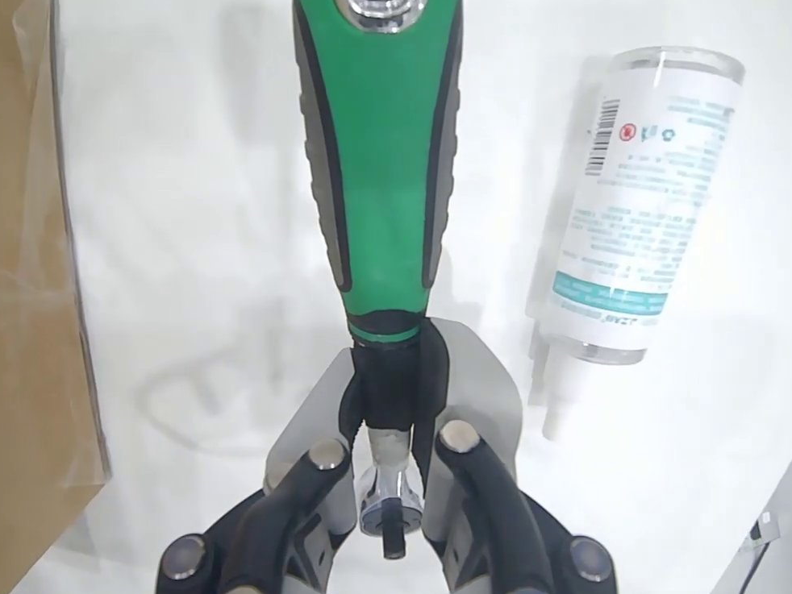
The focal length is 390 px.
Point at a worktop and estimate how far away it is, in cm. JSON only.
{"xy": [182, 149], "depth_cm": 14.4}
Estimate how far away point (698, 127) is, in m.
0.106
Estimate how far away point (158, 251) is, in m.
0.161
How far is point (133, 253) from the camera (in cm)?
16.1
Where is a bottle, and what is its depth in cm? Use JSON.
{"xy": [642, 205], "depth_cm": 11.6}
